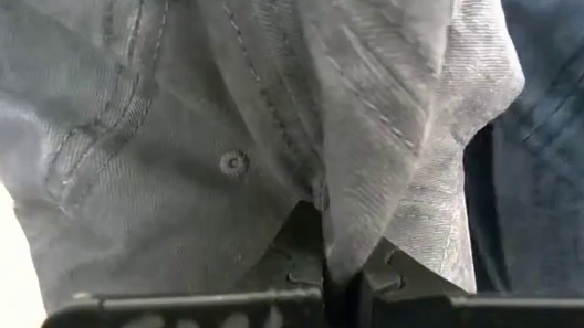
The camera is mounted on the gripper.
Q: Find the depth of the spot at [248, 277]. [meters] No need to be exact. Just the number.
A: 0.06
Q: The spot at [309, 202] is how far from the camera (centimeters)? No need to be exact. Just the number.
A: 10
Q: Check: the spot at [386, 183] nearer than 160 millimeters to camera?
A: yes
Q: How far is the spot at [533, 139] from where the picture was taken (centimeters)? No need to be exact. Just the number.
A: 13
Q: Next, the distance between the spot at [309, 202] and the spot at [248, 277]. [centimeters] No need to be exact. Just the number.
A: 4
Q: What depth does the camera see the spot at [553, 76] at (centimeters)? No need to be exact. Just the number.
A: 12
